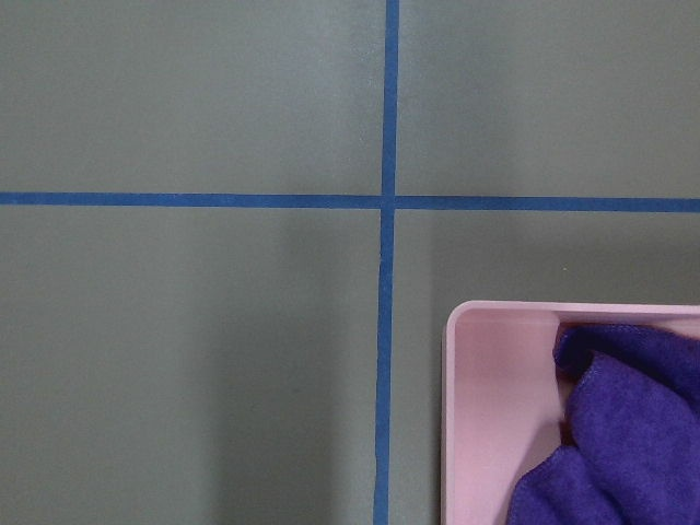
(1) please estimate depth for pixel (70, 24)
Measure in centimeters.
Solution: 40.7
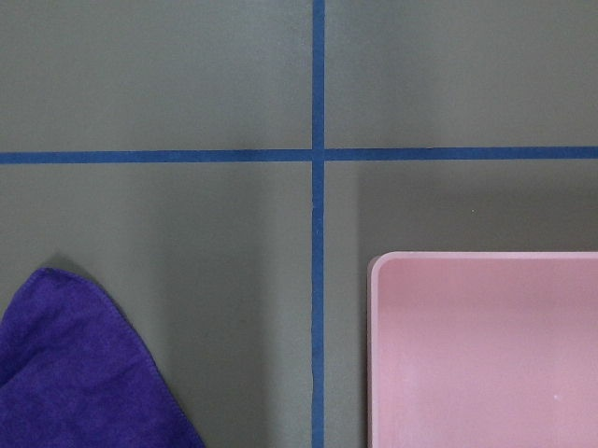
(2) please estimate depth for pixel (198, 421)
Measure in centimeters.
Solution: 36.5
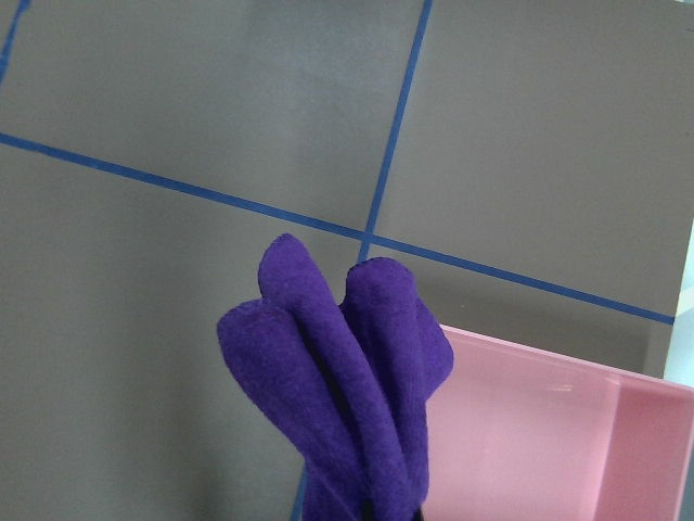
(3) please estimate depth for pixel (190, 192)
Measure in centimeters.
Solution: 52.4
